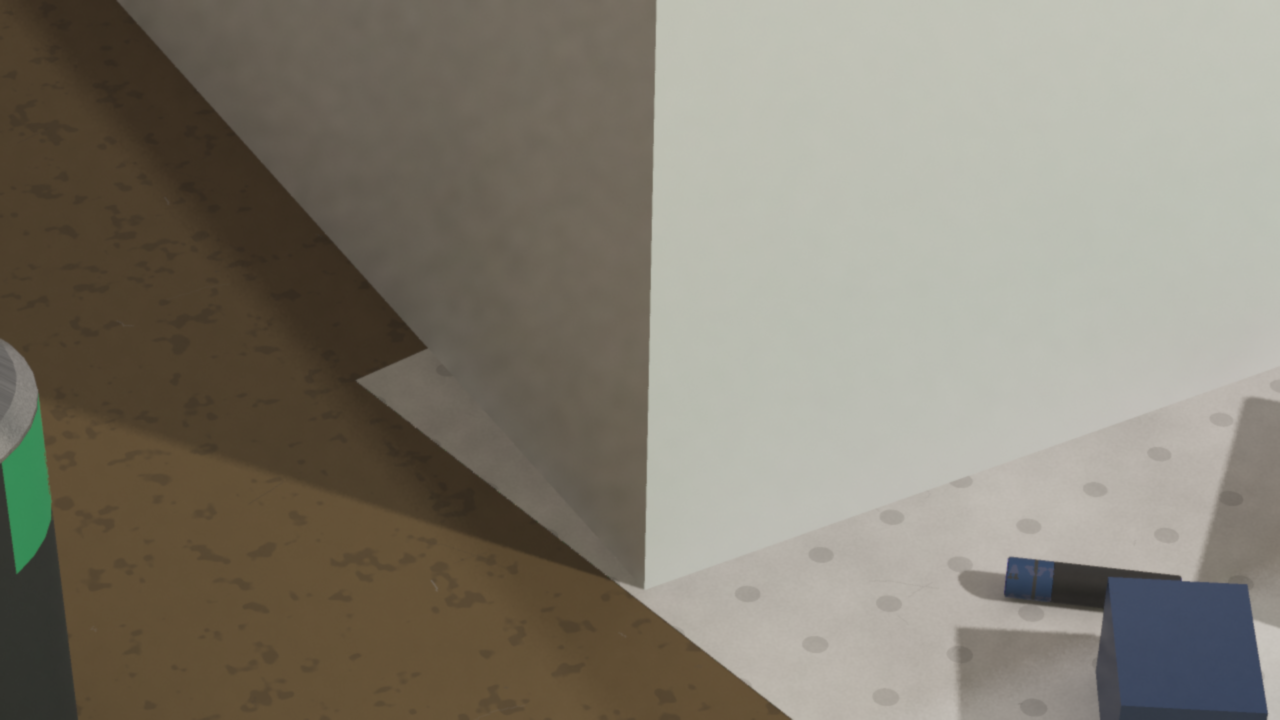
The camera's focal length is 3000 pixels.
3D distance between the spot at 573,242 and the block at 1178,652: 17.8 cm
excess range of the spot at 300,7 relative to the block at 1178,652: 16.5 cm
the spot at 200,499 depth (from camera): 79.6 cm
